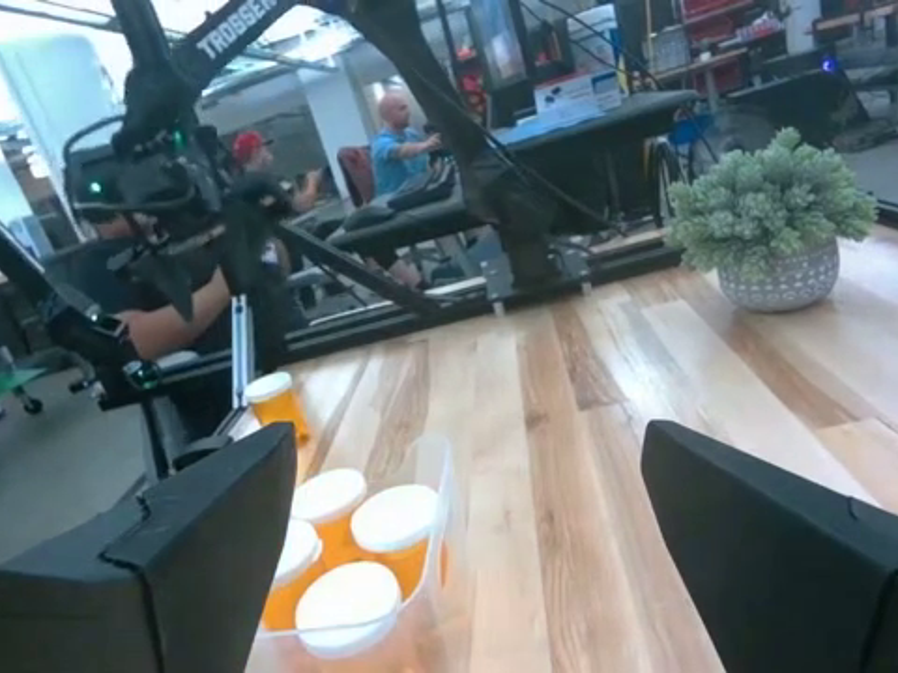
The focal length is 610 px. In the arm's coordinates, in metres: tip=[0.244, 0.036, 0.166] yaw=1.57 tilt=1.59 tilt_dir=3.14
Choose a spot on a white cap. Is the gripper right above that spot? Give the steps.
White cap: pixel (350, 599)
Spot straight below the gripper: below the image
Offset right in the image: about -0.072 m
Offset up in the image: about 0.110 m
Image right, in the arm's axes = (cos(yaw), sin(yaw)) = (cos(1.57), sin(1.57)) = (0.001, 1.000)
Image up, in the arm's axes = (-sin(yaw), cos(yaw)) = (-1.000, 0.001)
Move = offset right * image right + offset up * image up = -0.072 * (0.001, 1.000) + 0.110 * (-1.000, 0.001) = (-0.110, -0.072) m
Target = tip + move = (0.244, 0.036) + (-0.110, -0.072) = (0.134, -0.036) m
Distance to move = sqrt((-0.110)^2 + (-0.072)^2) = 0.131 m
Lined up (within 0.02 m)? 0.131 >= 0.02, so no
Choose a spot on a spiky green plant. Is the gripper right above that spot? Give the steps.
Spiky green plant: pixel (779, 199)
Spot straight below the gripper: below the image
Offset right in the image: about 0.254 m
Offset up in the image: about 0.365 m
Image right, in the arm's axes = (cos(yaw), sin(yaw)) = (cos(1.57), sin(1.57)) = (0.001, 1.000)
Image up, in the arm's axes = (-sin(yaw), cos(yaw)) = (-1.000, 0.001)
Move = offset right * image right + offset up * image up = 0.254 * (0.001, 1.000) + 0.365 * (-1.000, 0.001) = (-0.365, 0.254) m
Target = tip + move = (0.244, 0.036) + (-0.365, 0.254) = (-0.121, 0.290) m
Distance to move = sqrt((-0.365)^2 + 0.254^2) = 0.445 m
Lined up (within 0.02 m)? 0.445 >= 0.02, so no
